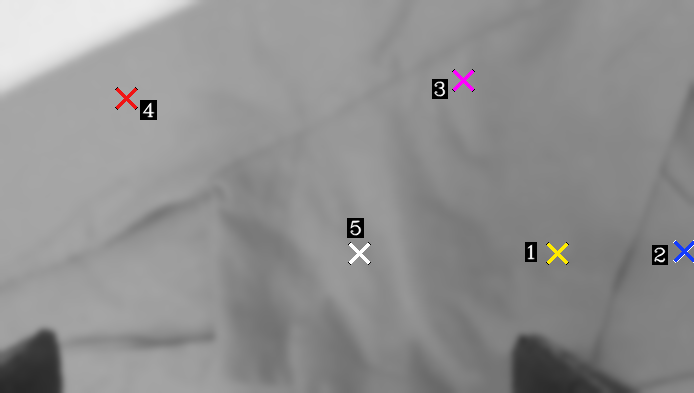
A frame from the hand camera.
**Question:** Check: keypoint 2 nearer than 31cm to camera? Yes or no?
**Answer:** yes

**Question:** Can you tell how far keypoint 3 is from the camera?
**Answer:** 28.3cm

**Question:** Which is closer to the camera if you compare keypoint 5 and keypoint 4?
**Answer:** keypoint 5

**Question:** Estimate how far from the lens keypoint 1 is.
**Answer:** 26.2cm

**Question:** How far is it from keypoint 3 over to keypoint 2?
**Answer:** 9.6cm

